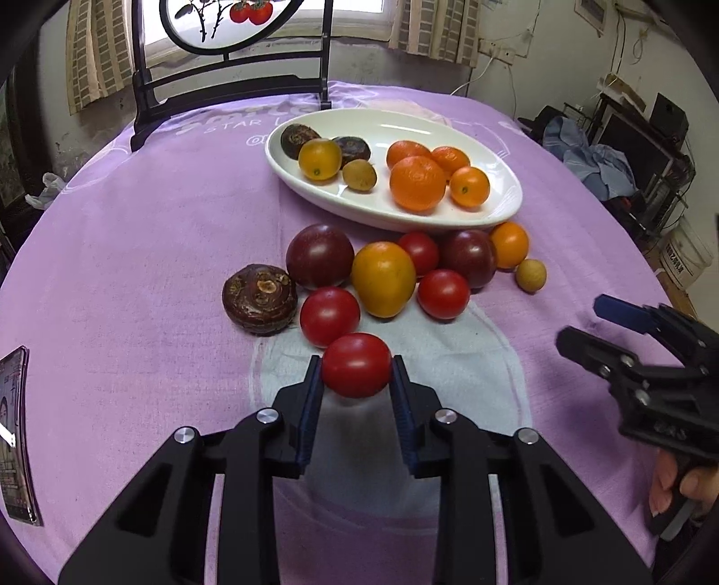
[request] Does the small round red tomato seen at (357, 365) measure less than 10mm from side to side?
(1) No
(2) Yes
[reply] (1) No
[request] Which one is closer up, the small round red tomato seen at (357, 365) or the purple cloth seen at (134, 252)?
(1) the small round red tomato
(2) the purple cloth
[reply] (1) the small round red tomato
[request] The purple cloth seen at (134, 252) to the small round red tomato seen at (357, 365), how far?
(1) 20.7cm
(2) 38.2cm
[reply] (1) 20.7cm
